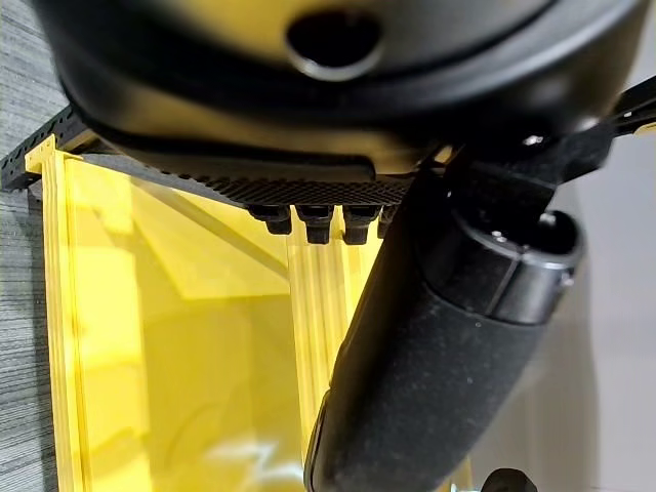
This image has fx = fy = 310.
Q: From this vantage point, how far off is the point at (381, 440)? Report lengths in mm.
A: I'd estimate 77 mm.
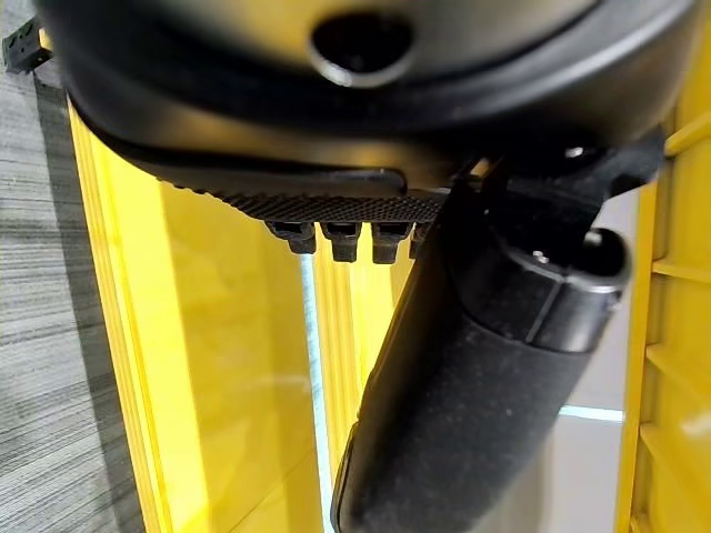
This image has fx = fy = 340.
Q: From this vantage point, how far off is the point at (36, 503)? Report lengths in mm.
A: I'd estimate 531 mm.
